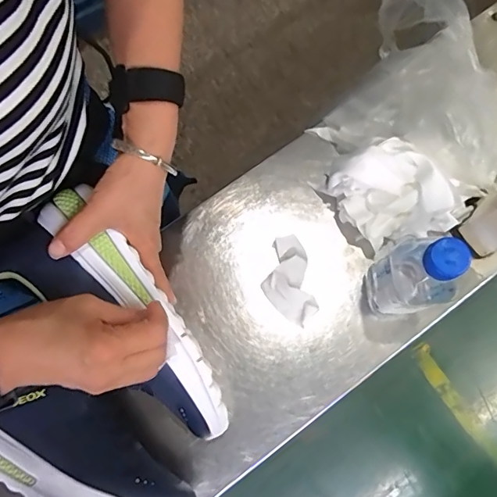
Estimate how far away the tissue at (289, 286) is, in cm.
50.0
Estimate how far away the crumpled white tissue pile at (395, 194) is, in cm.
50.1
